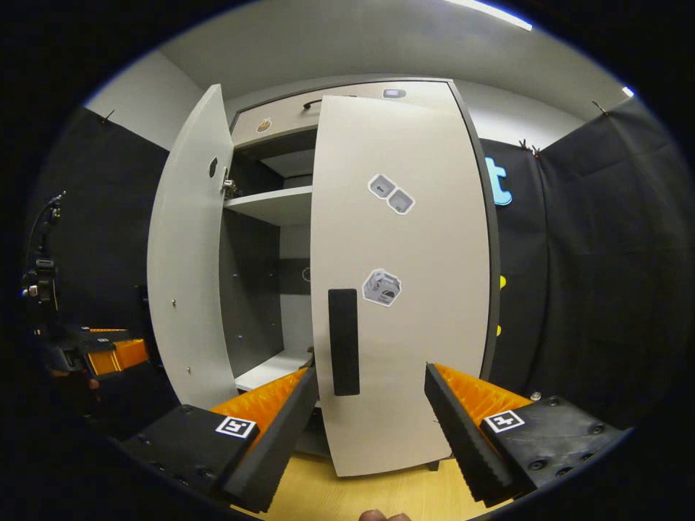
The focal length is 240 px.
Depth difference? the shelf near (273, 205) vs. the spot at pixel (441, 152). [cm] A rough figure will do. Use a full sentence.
The depth offset of the shelf near (273, 205) relative to the spot at pixel (441, 152) is 16 cm.
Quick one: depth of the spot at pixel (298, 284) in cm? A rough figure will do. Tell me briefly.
The spot at pixel (298, 284) sits 68 cm from the camera.
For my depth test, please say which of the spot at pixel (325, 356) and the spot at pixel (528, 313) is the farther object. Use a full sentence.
Of the spot at pixel (325, 356) and the spot at pixel (528, 313), the more distant from the viewpoint is the spot at pixel (528, 313).
